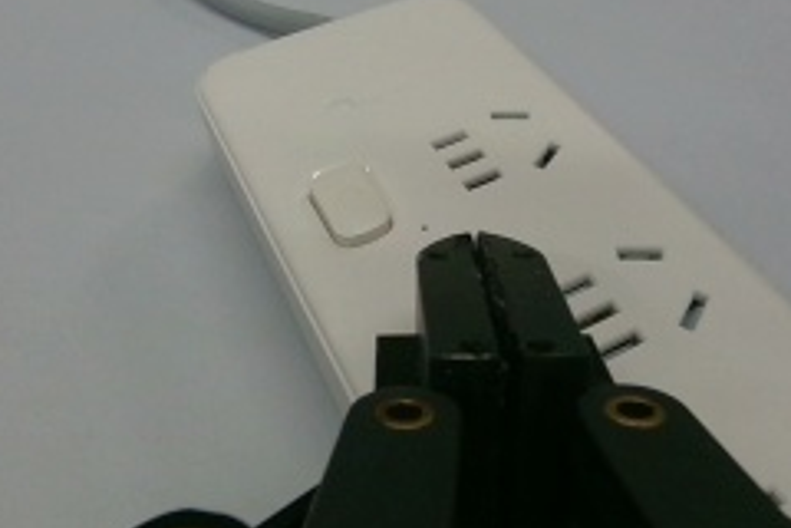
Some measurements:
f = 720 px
Tell me the distance from the viewpoint to the white switch at (347, 193).
[A] 0.22 metres
[B] 0.13 metres
[B] 0.13 metres
From the camera, how far is the white power strip at (400, 133)?
[A] 0.56 metres
[B] 0.28 metres
[C] 1.09 metres
[D] 0.14 metres
[D] 0.14 metres
